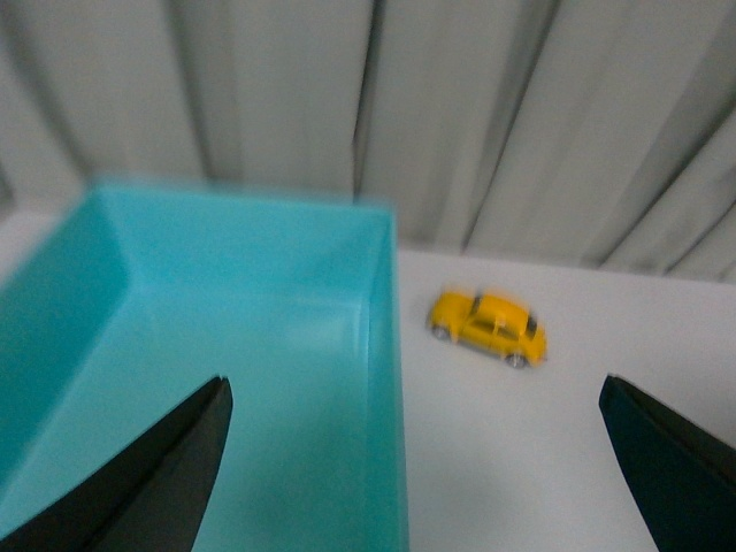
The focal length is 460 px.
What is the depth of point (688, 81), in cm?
35.5
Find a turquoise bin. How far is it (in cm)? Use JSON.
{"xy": [156, 292], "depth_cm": 41.8}
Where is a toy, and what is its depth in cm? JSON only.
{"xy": [484, 321], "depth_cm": 38.7}
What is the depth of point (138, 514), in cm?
6.7
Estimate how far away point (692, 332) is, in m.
0.456
